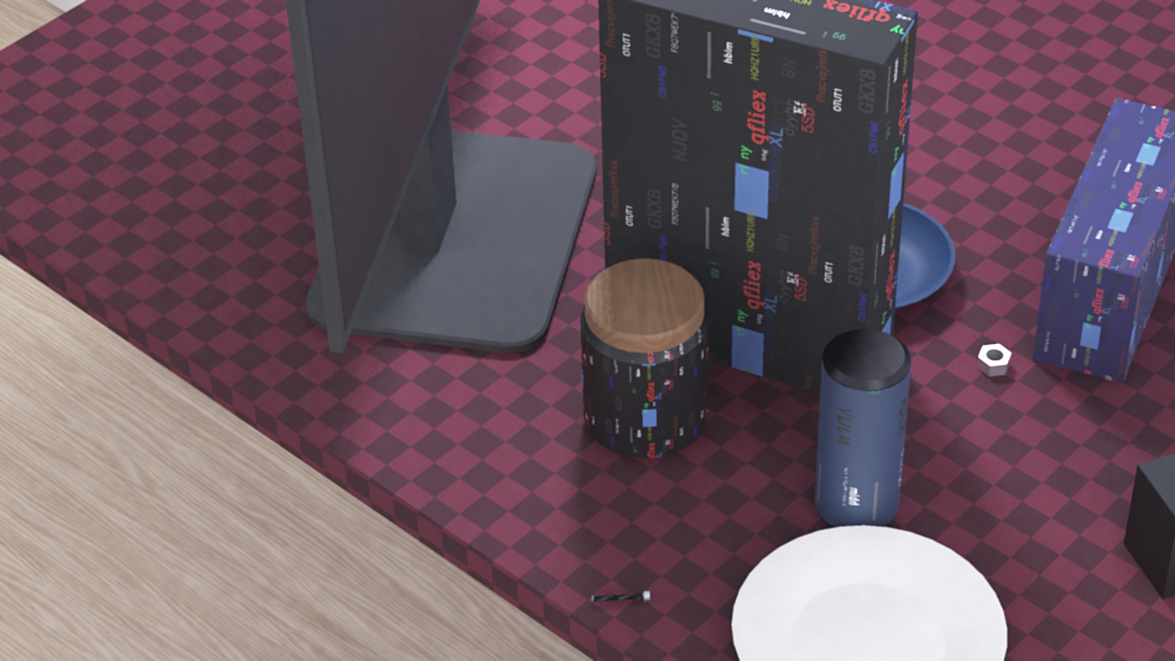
(1) Estimate the camera's range to the box at (761, 163). Report lengths in metres. Digits only.
Solution: 1.61
(2) Estimate depth: the can at (862, 428). Report lengths in metres. Digits only.
Solution: 1.56
(3) Which has more distance from the camera: the jar at (644, 358) or the spot at pixel (1161, 0)?
Solution: spot at pixel (1161, 0)
(4) Between the spot at pixel (914, 121) and the spot at pixel (655, 176), which is further from where the shot was taken?
Solution: spot at pixel (914, 121)
(5) How distant is the jar at (644, 358) from the box at (761, 163) (metres)? Digits only.
Solution: 0.14
